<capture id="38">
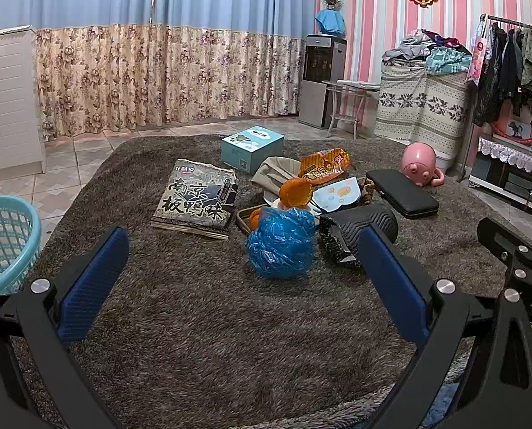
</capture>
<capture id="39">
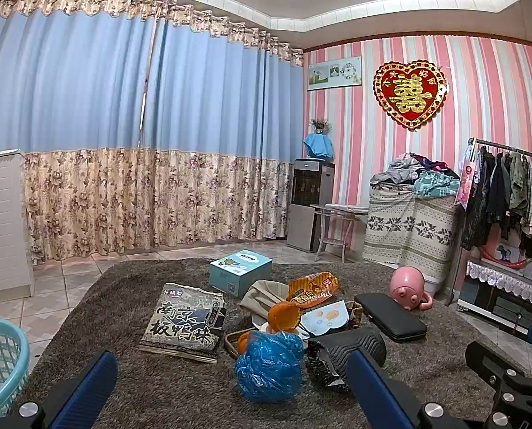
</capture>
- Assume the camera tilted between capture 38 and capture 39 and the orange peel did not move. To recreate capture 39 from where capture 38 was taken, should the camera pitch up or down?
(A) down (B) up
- (B)
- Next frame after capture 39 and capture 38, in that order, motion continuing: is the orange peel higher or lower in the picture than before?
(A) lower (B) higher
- (B)
